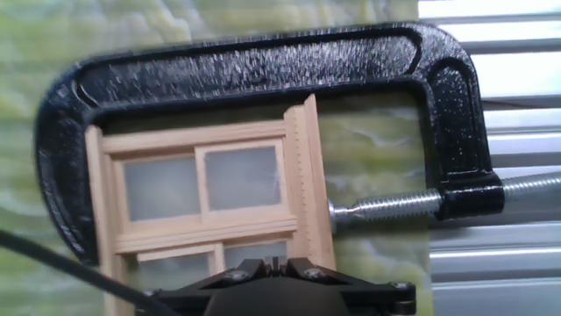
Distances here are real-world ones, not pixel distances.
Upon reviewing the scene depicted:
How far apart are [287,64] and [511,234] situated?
19.2cm

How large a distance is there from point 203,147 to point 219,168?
0.018 meters

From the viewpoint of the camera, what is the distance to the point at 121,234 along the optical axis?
0.253 m

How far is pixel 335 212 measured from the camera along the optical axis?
0.247 metres

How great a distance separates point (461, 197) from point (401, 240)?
5.1 cm

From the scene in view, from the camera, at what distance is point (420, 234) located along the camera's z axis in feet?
0.896

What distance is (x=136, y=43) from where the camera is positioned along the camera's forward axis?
0.281 meters

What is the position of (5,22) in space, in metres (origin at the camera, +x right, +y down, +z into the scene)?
(-0.198, -0.094, 0.282)

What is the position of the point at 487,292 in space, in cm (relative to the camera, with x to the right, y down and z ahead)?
(14.0, 9.4, 27.2)

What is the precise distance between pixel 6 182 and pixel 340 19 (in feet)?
0.854

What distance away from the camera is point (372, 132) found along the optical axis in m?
0.276

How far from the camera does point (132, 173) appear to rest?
0.262m

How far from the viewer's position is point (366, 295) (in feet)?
0.376

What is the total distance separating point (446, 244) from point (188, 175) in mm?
182

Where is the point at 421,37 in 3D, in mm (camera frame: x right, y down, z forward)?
(93, -79, 267)

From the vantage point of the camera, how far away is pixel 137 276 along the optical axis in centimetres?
27.1

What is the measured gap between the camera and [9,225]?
0.276m

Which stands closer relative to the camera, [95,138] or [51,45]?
[95,138]

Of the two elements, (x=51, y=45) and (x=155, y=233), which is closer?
(x=155, y=233)

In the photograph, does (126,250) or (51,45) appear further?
(51,45)

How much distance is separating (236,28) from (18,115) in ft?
0.539
